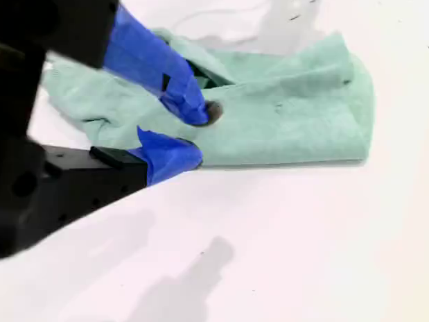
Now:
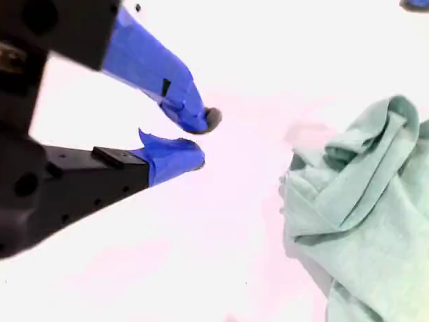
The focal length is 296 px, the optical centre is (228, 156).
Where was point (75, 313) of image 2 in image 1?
out of view
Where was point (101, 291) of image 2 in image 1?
out of view
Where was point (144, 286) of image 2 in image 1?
out of view
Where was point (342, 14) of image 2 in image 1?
out of view
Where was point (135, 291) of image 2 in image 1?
out of view
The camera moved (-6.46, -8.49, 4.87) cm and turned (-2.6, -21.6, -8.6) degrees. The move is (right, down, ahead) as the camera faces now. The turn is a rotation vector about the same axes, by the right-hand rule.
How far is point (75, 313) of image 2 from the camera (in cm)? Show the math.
In image 1: out of view, so can't triangulate
Depth by eye ≈ 28.0 cm
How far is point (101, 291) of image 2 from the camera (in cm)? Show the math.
In image 1: out of view, so can't triangulate
Depth by eye ≈ 28.1 cm
